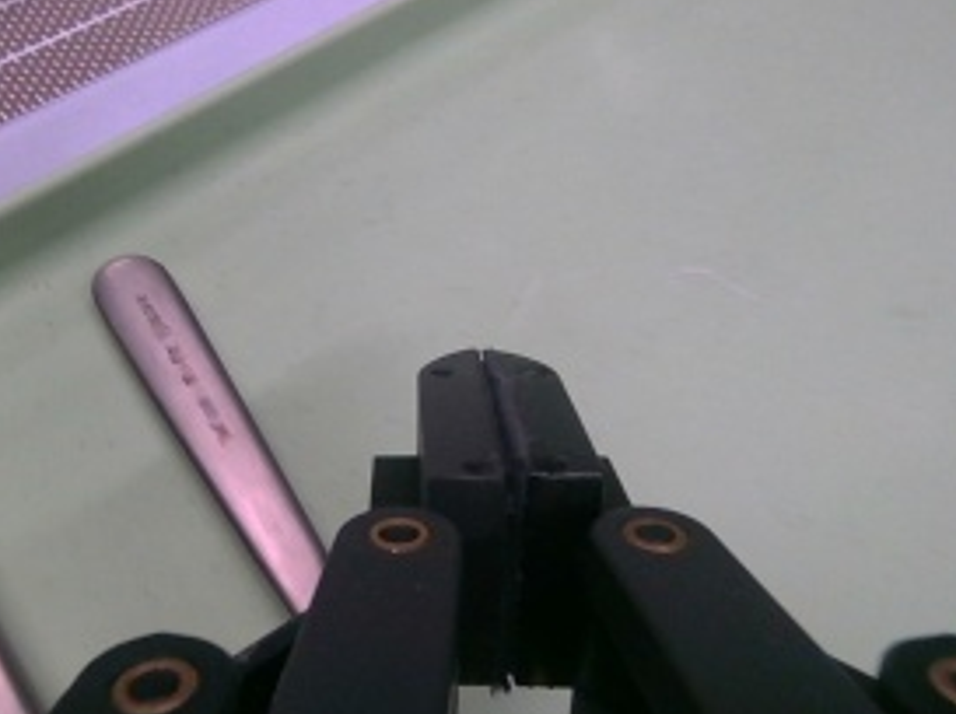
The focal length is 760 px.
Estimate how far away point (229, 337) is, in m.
0.129
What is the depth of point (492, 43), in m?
0.165
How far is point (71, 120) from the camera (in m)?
0.143
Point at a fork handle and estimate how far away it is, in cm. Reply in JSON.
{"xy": [197, 397], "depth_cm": 12.4}
